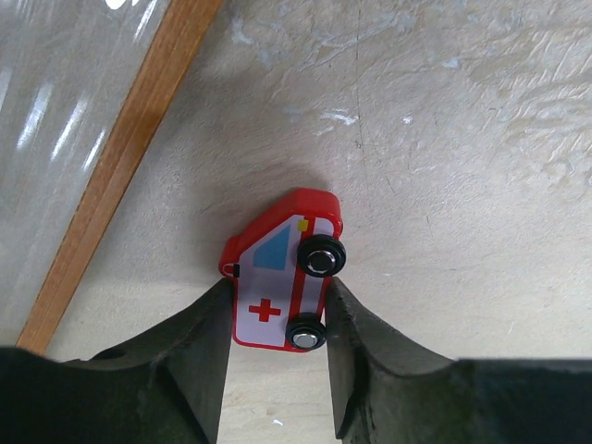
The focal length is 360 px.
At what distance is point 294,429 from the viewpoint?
225 millimetres

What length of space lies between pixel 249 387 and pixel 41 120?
156mm

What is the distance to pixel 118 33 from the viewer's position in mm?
98

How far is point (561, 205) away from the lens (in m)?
0.151

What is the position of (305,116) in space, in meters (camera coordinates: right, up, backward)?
(0.002, 0.036, -0.118)

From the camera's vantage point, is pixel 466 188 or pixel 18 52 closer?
pixel 18 52

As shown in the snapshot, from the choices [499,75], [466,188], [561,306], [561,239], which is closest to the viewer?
[499,75]

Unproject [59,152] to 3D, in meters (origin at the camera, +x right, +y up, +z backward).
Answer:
(-0.077, 0.023, -0.114)

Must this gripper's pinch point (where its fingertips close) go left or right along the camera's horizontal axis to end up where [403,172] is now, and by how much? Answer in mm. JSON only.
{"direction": "right", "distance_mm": 47}

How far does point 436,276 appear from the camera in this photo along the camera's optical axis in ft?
0.543

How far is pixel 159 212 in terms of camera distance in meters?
0.131

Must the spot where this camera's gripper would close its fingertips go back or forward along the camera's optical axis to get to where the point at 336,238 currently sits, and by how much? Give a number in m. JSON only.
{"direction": "back", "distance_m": 0.025}

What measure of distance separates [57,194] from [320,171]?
91 mm

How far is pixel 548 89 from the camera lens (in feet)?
0.403

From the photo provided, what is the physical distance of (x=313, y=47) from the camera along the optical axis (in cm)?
10.7

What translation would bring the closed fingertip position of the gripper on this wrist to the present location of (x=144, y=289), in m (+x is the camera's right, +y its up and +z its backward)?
(-0.057, -0.002, -0.002)

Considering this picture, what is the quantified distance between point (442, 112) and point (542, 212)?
70mm

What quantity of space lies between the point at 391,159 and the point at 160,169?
0.081 m

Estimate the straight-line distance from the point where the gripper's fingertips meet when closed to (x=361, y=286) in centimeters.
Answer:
3.9

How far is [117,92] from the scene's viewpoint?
106 mm

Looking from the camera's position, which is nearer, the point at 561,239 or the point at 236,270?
the point at 236,270

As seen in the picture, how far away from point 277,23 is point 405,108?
0.049m

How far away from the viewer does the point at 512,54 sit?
11.5 centimetres

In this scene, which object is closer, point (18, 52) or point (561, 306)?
point (18, 52)

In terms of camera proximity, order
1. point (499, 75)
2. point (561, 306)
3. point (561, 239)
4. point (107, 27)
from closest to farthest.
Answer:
1. point (107, 27)
2. point (499, 75)
3. point (561, 239)
4. point (561, 306)

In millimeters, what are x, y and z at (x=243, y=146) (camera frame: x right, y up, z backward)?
(-19, 26, -121)
